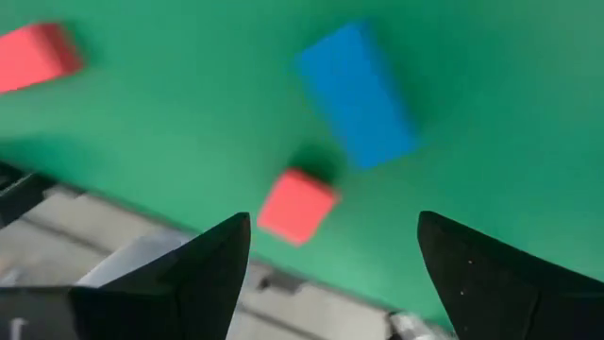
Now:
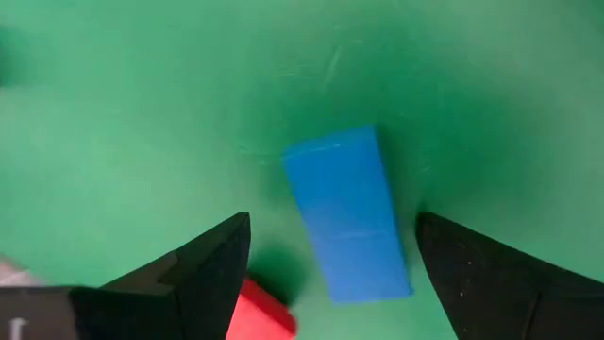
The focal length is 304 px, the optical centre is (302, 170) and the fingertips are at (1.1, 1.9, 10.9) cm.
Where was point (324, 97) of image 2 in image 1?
[321, 3]
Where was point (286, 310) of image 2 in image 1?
[329, 188]
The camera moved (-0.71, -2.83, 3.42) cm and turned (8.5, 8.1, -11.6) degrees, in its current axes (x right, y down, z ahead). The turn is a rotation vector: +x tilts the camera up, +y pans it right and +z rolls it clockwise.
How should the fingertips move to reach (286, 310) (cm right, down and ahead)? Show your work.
Same point in image 1: (329, 188)
Lens distortion: small
Corrected for the turn = (329, 188) rotated by (-8.5, -8.1, 11.6) degrees = (277, 235)
Shift in y = 235 - 310 = -75 px
Pixels from centre = 235 - 170 = 65 px
Depth = (focal length * move down - pixels from centre * move ahead) / shift = (304 * (-2.83) - 65 * 3.42) / (-75) = (-860.32 - 222.3) / (-75) = -1082.62 / (-75) = 14.4 cm
Right of the camera = (x - centre x) * depth / focal length = (286 - 302) * 14.4 / 304 = -0.8 cm
Down from the camera = (y - centre y) * depth / focal length = (310 - 170) * 14.4 / 304 = 6.6 cm
From the fingertips = (right, down, depth) - fingertips = (-0.8, 6.6, 14.4) - (1.1, 1.9, 10.9) = (-1.9, 4.7, 3.5) cm
Between the fingers? no
